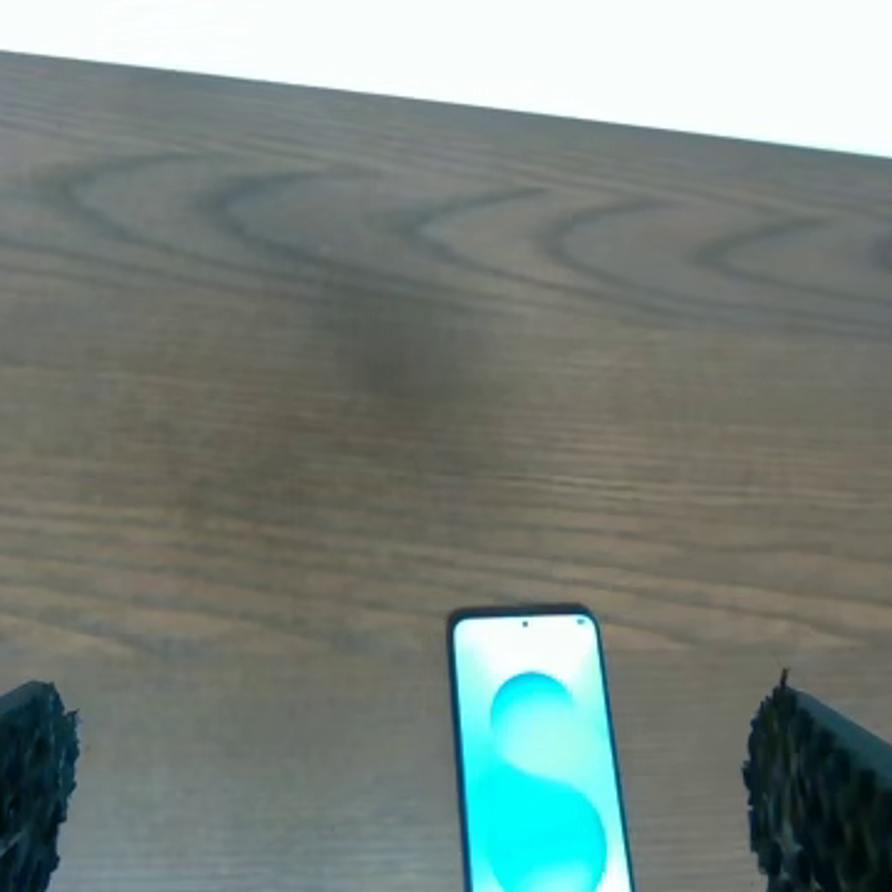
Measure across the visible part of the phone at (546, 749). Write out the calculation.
Physical size ≈ 7.6 cm
Edges: (458, 757), (613, 744)
Size in the image = √((613 - 458)² + (757 - 744)²) = 156 px
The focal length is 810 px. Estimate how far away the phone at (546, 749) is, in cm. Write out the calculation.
Distance = focal length · physical size / size in the image = 810 · 7.6 / 156 = 39.5 cm
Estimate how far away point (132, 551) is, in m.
0.383
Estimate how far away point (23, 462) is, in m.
0.389
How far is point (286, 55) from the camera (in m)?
0.496
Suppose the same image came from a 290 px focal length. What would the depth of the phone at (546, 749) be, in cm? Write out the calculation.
Distance = focal length · physical size / size in the image = 290 · 7.6 / 156 = 14.1 cm
